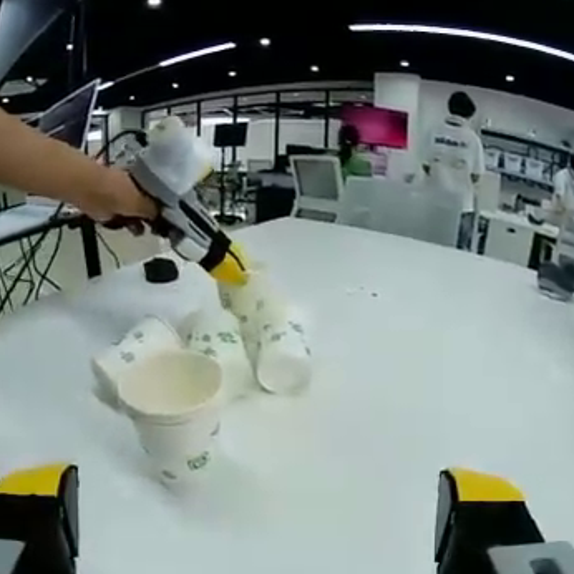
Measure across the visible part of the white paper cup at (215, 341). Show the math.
Actual size: about 10.0 cm
Edge pixels: (205, 309), (233, 399)
Size in pixels = sqrt((233 - 205)^2 + (399 - 309)^2) = 94 px
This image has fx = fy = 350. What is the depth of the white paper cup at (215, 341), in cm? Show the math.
Distance = focal length * actual size / size in pixels = 350 * 10.0 / 94 = 37.2 cm
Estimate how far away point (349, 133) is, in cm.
268.5
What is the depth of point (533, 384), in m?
0.354
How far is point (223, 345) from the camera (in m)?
0.340
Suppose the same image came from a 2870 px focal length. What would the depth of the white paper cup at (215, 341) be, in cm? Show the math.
Distance = focal length * actual size / size in pixels = 2870 * 10.0 / 94 = 305.3 cm
